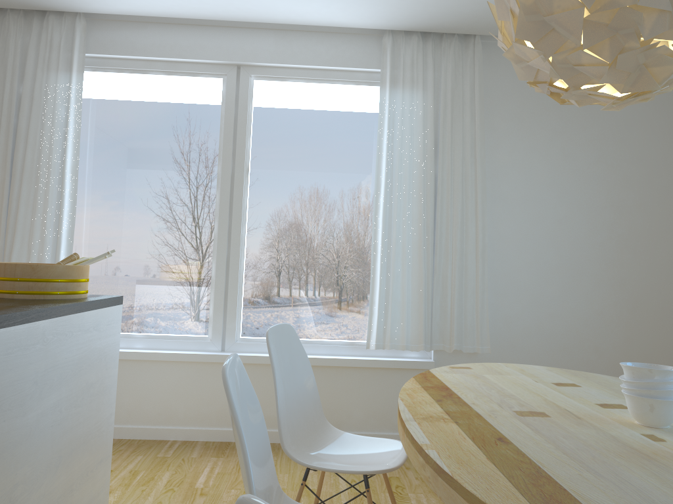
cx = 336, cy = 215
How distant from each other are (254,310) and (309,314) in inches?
14.4

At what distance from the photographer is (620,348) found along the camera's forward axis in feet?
12.6

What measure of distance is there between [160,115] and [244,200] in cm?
81

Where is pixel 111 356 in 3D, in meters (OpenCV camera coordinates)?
(-1.00, 0.63, 2.59)

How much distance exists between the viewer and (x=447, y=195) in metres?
3.80

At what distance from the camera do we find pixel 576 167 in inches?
155

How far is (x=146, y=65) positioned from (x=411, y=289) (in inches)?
90.6

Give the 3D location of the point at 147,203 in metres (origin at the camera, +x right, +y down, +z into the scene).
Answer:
(-1.26, -0.08, 3.87)

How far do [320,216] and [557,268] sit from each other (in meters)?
1.61

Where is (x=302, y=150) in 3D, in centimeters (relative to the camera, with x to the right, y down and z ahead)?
(-23, -44, 395)

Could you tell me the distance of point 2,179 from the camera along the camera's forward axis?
3.68 metres

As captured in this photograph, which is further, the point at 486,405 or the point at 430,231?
the point at 430,231

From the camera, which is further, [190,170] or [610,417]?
[190,170]

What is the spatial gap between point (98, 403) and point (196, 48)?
239 centimetres

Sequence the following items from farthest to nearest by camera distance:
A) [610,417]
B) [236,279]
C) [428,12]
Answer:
[236,279] > [428,12] > [610,417]

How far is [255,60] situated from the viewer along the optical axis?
153 inches

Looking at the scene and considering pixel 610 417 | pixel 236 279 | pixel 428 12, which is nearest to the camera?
pixel 610 417

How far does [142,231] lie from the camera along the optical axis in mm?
3852

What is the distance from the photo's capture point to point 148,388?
367 centimetres

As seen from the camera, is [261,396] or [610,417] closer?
[610,417]

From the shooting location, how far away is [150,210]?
3.87m

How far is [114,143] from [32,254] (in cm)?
88

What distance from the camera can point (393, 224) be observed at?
375 centimetres
